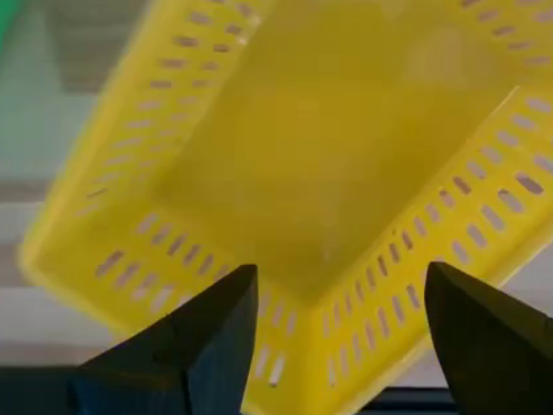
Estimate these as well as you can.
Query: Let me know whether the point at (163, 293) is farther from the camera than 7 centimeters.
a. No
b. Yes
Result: b. Yes
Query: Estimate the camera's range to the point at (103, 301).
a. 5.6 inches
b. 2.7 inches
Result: a. 5.6 inches
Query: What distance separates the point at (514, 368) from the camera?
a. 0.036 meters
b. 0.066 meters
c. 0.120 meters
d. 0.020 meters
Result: b. 0.066 meters
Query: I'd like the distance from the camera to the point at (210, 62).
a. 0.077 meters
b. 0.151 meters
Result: b. 0.151 meters
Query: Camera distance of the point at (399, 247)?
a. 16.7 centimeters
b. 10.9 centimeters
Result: a. 16.7 centimeters
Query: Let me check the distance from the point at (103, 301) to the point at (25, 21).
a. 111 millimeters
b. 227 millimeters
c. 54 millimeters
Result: a. 111 millimeters
